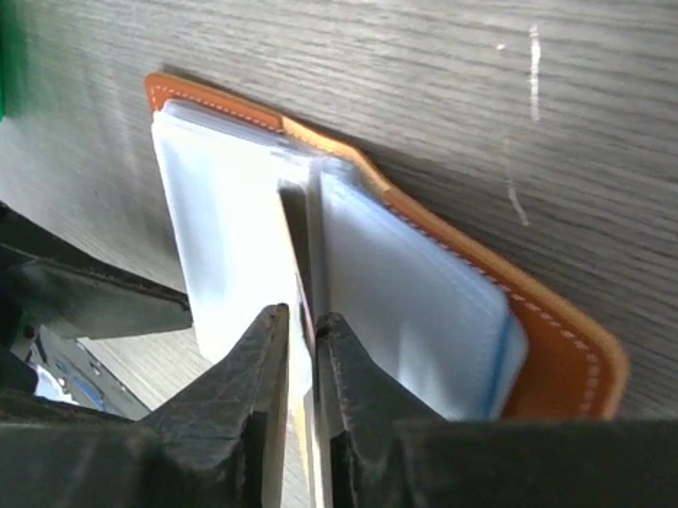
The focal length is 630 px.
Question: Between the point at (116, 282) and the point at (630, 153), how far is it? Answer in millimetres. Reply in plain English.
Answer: Just about 179 mm.

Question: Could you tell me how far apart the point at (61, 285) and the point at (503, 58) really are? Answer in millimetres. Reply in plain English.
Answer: It comes to 182 mm.

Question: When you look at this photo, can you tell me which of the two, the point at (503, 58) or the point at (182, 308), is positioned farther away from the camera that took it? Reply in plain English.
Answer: My answer is the point at (182, 308).

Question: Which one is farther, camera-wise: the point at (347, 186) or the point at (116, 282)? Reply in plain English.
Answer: The point at (116, 282).

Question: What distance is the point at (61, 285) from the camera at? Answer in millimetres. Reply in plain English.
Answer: The depth is 228 mm.

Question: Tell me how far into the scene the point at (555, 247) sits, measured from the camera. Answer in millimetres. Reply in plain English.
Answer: Approximately 123 mm.

